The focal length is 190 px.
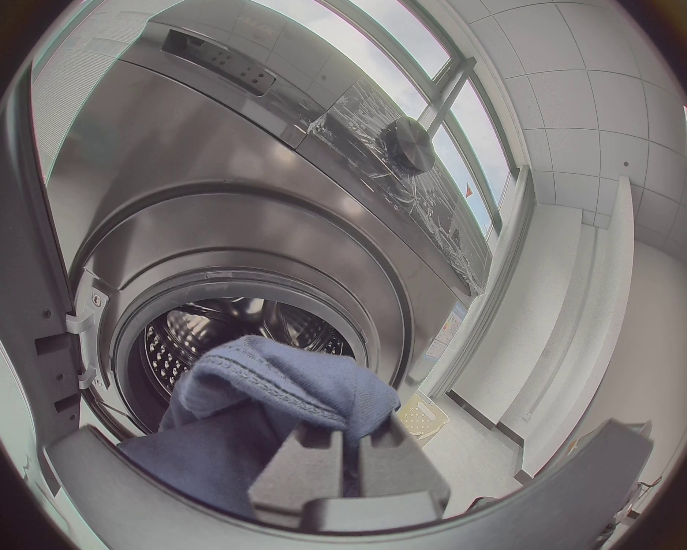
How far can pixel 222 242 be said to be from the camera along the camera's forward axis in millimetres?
134

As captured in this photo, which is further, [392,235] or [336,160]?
[392,235]

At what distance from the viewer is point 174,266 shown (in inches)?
4.76

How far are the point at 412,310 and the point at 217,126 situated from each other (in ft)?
0.90

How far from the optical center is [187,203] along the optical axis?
0.365ft

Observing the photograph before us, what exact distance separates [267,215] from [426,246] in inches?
6.77

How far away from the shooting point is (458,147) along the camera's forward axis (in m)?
1.14

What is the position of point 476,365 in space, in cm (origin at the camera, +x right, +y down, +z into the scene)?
(148.1, 100.5, 172.5)

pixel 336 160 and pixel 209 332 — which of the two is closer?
pixel 336 160

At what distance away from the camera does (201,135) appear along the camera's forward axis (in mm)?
97

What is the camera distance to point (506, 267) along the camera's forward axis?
1.65 metres

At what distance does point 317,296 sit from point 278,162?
0.389 ft

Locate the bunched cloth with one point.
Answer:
(288, 382)

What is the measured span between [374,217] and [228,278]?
0.451 ft

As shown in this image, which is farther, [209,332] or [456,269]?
[209,332]

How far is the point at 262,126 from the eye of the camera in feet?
0.37

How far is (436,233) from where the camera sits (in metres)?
0.21

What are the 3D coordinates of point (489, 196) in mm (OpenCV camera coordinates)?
(1442, -780, 1516)
